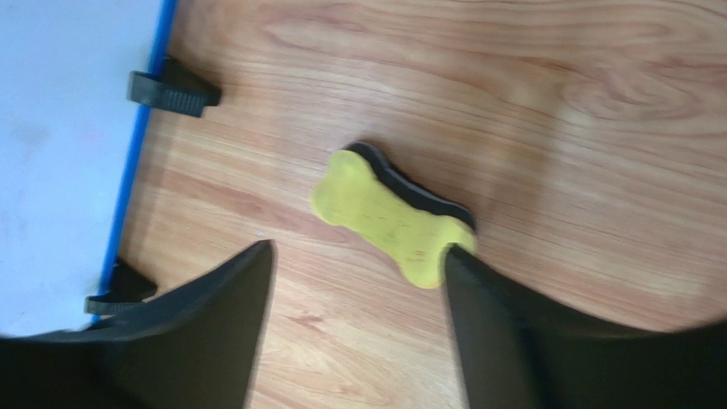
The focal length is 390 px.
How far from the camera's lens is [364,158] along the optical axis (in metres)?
0.168

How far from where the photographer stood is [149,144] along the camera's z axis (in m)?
0.218

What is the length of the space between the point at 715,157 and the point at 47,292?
33.0 centimetres

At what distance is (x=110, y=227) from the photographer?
8.97 inches

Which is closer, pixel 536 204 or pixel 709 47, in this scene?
pixel 709 47

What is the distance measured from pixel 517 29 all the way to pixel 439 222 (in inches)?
3.06

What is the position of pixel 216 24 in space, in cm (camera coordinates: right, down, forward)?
(-6.8, -8.4, 18.0)

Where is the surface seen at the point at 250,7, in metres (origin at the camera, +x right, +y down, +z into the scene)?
(-0.050, -0.088, 0.172)

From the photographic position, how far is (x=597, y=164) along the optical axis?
0.154 meters

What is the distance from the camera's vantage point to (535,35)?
144 mm

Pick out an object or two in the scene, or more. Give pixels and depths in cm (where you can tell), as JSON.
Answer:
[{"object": "whiteboard", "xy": [45, 122]}, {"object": "eraser", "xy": [391, 218], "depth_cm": 16.1}]

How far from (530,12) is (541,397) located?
13.0 cm

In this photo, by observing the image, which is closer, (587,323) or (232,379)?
(587,323)

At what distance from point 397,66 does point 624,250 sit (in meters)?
0.121

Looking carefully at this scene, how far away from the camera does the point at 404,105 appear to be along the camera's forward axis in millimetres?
168

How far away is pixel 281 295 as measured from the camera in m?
0.230

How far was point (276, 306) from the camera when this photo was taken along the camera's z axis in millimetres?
235

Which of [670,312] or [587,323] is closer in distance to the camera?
[587,323]
